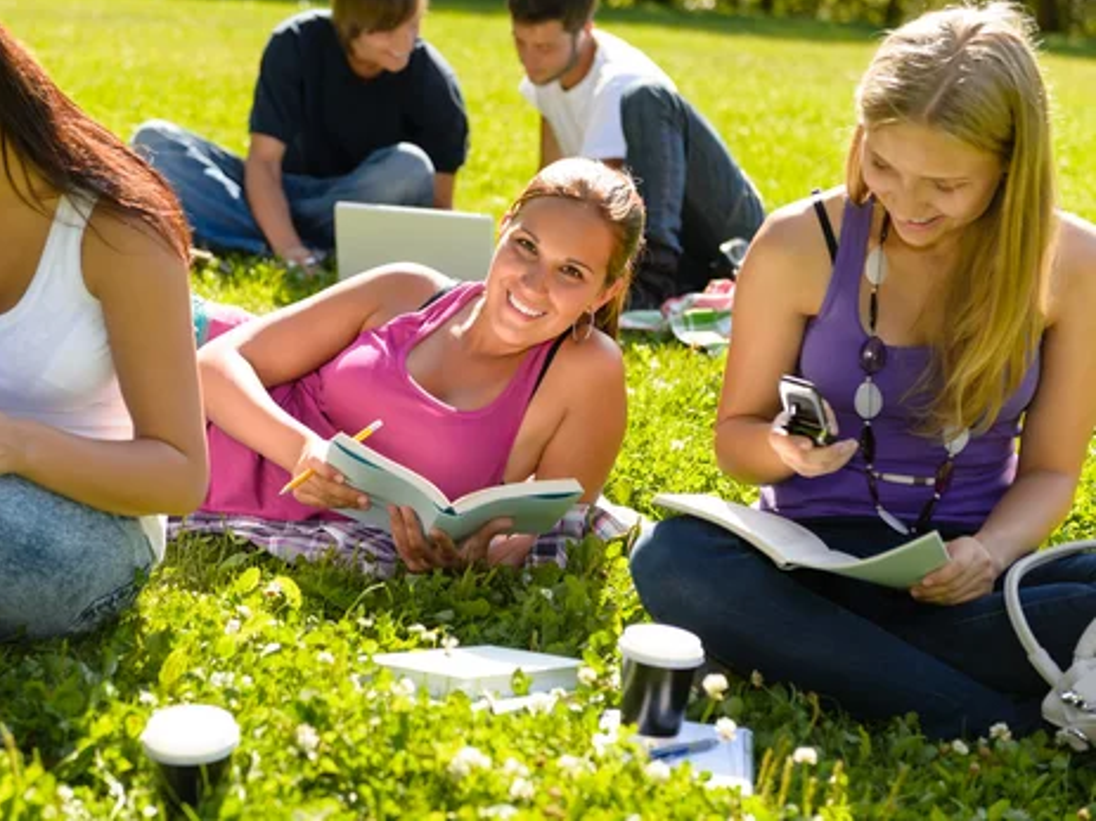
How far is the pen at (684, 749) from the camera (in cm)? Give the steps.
Edge pixels: (649, 755), (719, 741)
Physical span across the view ≈ 11.3 cm
Apparent span = √((719 − 649)² + (755 − 741)²) = 71 px
Focal length ≈ 1820 px
Depth = focal length × physical span / apparent span = 1820 × 11.3 / 71 = 289.7 cm
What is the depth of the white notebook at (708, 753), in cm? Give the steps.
Edge pixels: (650, 749), (754, 780)
Physical span across the view ≈ 17.1 cm
Apparent span = √((754 − 650)² + (780 − 749)²) = 109 px
Depth = focal length × physical span / apparent span = 1820 × 17.1 / 109 = 285.5 cm
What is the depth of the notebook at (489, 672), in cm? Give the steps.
Edge pixels: (374, 663), (579, 663)
Physical span across the view ≈ 34.9 cm
Apparent span = 579 − 374 = 205 px
Depth = focal length × physical span / apparent span = 1820 × 34.9 / 205 = 309.8 cm
